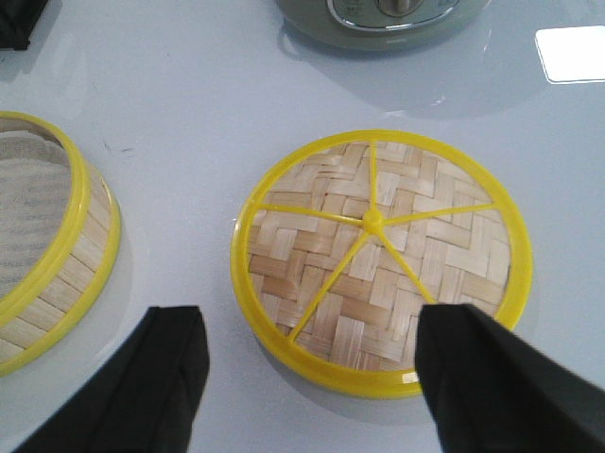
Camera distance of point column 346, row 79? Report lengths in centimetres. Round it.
It's 47 centimetres away.
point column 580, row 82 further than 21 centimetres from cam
Yes.
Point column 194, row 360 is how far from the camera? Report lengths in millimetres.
Close to 100 millimetres.
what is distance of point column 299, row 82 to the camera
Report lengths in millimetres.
The camera is 479 millimetres from point column 299, row 82.
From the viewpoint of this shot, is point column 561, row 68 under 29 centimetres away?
No.
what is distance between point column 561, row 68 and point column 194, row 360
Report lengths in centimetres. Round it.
Around 47 centimetres.
